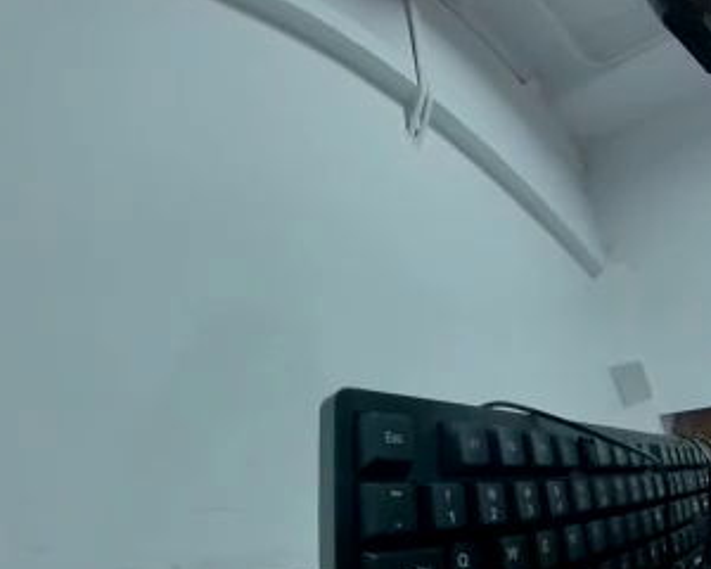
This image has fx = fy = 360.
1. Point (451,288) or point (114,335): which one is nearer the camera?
point (114,335)
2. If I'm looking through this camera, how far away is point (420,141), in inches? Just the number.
39.0
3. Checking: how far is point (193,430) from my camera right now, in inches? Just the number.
15.1
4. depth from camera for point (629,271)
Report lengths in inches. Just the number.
64.0
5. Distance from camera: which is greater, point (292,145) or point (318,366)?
point (292,145)
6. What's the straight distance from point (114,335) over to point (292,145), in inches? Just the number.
18.0
